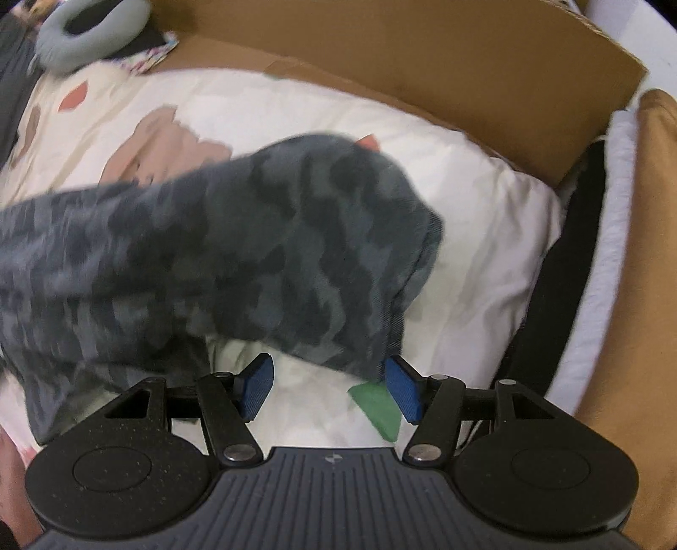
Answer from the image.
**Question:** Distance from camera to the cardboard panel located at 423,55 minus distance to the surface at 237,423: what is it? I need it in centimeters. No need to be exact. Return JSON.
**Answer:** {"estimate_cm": 21}

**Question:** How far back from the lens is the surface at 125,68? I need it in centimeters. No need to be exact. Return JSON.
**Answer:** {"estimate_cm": 36}

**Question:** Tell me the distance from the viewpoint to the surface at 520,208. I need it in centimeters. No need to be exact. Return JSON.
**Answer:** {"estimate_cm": 25}

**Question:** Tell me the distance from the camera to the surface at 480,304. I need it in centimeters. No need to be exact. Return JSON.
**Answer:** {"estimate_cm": 23}

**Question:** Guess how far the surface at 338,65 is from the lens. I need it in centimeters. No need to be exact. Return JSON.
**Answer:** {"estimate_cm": 36}

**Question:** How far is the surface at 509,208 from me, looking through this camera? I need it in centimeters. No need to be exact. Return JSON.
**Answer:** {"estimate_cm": 25}

